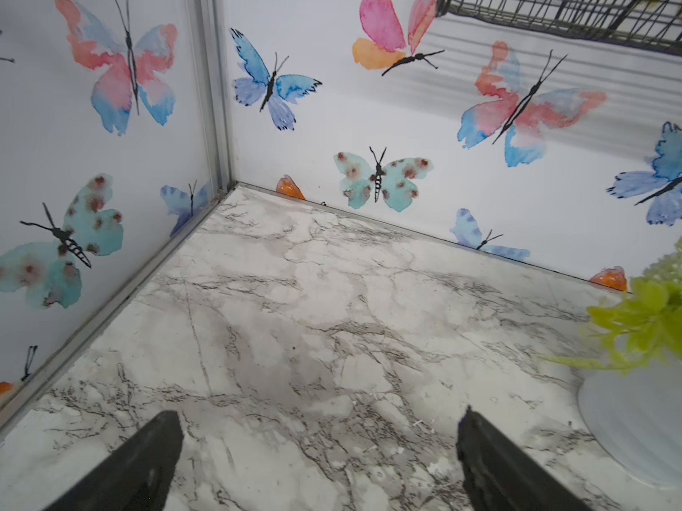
**Question:** Tell me the sideways offset of the white flower pot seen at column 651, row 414 relative to the end effector.
A) 0.26 m left
B) 0.26 m right
**Answer:** B) 0.26 m right

**Question:** how far ahead of the gripper tips is the white flower pot along its axis
A) 0.13 m
B) 0.09 m
C) 0.32 m
D) 0.20 m
**Answer:** B) 0.09 m

